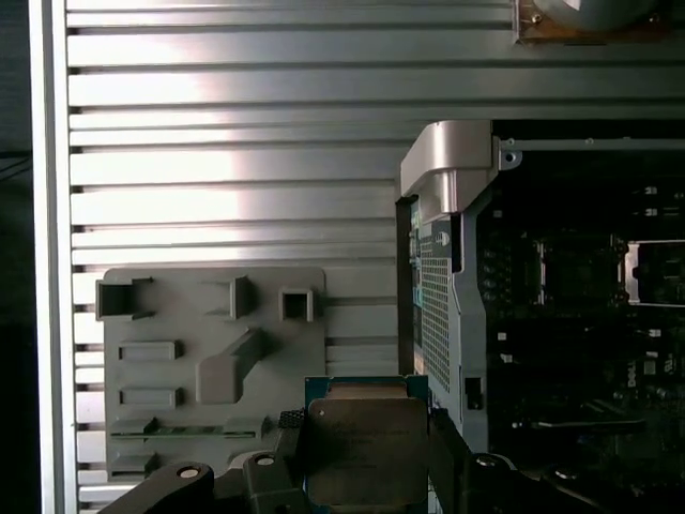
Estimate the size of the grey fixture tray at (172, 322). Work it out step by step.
Real size ≈ 21.9 cm
Edge pixels: (104, 375), (325, 364)
Apparent size = √((325 - 104)² + (375 - 364)²) = 221 px
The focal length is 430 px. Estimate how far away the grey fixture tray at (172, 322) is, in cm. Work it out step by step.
Distance = focal length · real size / apparent size = 430 · 21.9 / 221 = 42.6 cm
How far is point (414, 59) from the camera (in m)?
0.43
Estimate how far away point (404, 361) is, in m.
0.41
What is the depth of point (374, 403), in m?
0.15
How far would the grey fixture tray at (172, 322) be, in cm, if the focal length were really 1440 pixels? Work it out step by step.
Distance = focal length · real size / apparent size = 1440 · 21.9 / 221 = 142.7 cm
